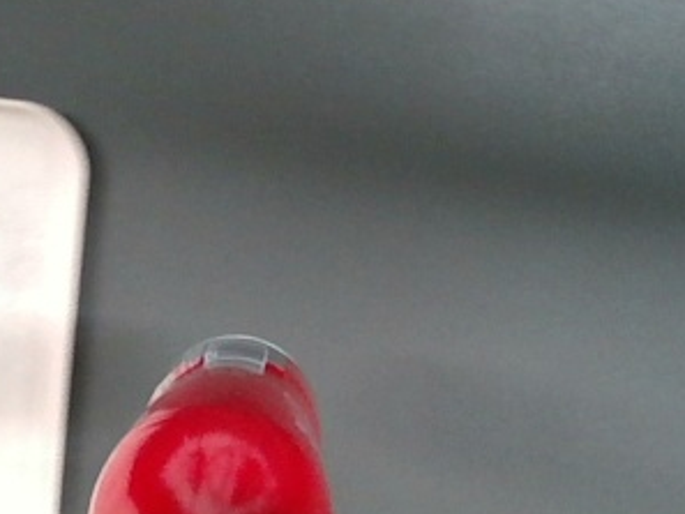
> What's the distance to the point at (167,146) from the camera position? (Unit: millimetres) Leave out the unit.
444
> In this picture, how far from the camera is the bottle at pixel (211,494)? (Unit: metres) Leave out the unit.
0.146
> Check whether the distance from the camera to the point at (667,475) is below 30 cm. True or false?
false
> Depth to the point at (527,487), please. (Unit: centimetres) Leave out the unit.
48.3
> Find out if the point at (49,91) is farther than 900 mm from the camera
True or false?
false
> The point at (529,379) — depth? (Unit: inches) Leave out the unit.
18.8
